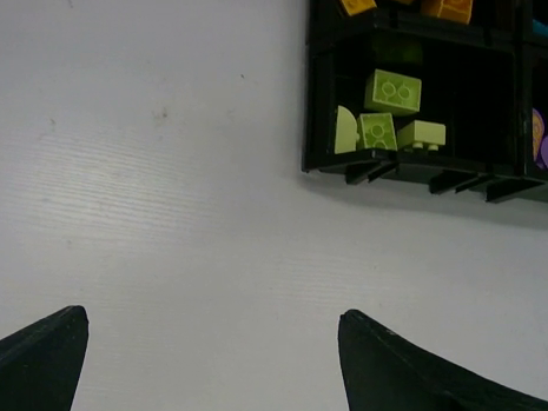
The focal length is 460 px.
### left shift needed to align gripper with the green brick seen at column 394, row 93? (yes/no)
No.

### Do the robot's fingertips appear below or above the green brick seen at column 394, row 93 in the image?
Below.

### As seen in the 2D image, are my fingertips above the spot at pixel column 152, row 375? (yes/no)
Yes.

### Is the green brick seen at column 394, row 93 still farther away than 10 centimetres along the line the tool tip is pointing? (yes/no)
Yes.

